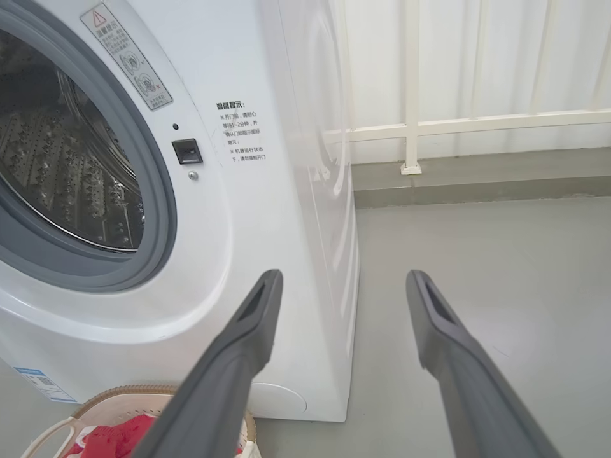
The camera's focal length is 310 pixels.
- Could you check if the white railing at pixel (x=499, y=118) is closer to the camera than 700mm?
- no
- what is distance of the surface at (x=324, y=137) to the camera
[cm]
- 41.7cm
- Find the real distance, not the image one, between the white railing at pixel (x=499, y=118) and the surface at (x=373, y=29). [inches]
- 20.5in
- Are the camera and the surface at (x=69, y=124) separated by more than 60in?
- no
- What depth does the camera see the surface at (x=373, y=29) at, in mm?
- 990mm
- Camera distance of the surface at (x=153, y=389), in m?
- 0.491m
